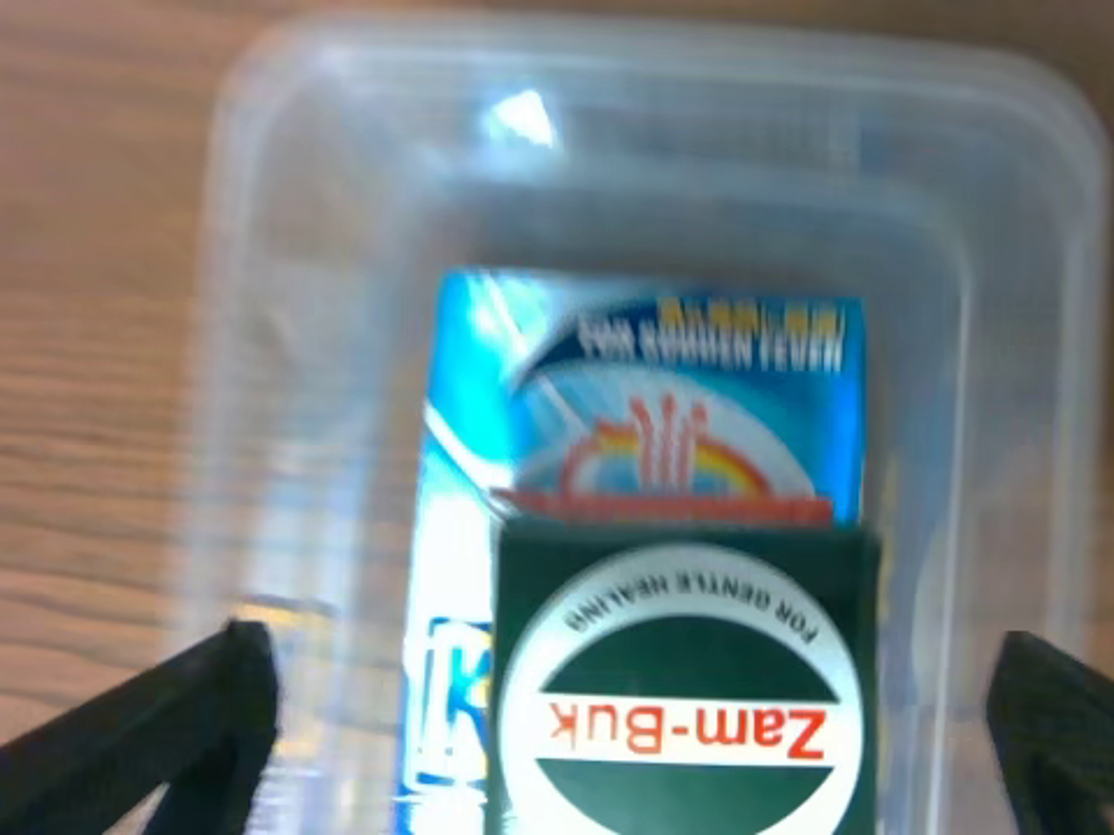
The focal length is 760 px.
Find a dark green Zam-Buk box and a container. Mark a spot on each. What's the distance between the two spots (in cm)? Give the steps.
Dark green Zam-Buk box: pixel (681, 715), depth ≈ 15.1 cm
Container: pixel (755, 161), depth ≈ 21.2 cm
Gap in the image plane ≈ 13.4 cm
Depth gap = 21.2 − 15.1 = 6.1 cm
Distance = √(gap in the image plane² + depth gap²) = √(13.4² + 6.1²) = 14.7 cm
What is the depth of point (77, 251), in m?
0.217
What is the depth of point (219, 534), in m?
0.213
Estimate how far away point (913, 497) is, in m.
0.207
